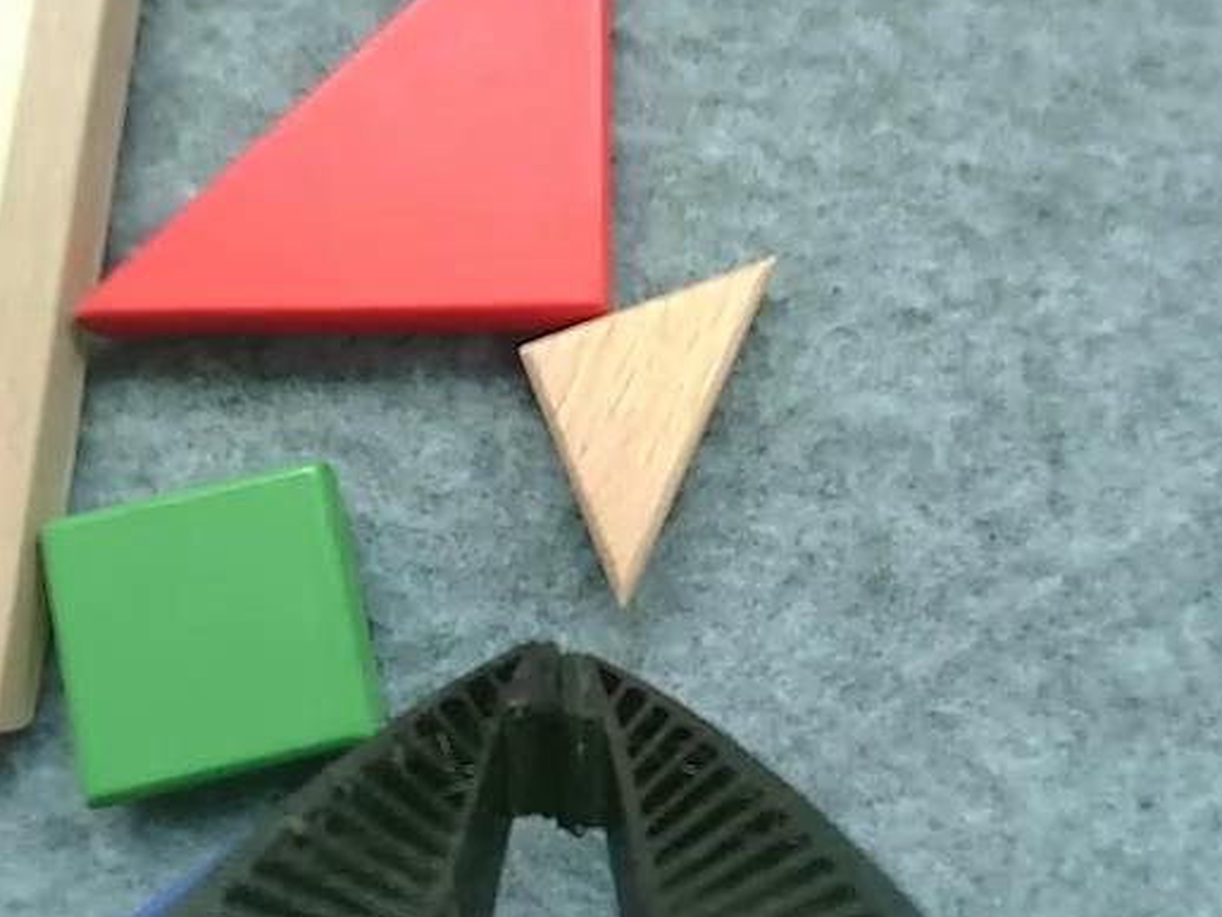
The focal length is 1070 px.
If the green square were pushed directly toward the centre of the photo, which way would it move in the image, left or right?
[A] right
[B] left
[A]

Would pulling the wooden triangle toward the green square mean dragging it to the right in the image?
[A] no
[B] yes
[A]

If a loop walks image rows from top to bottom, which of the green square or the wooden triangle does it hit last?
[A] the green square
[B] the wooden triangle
[A]

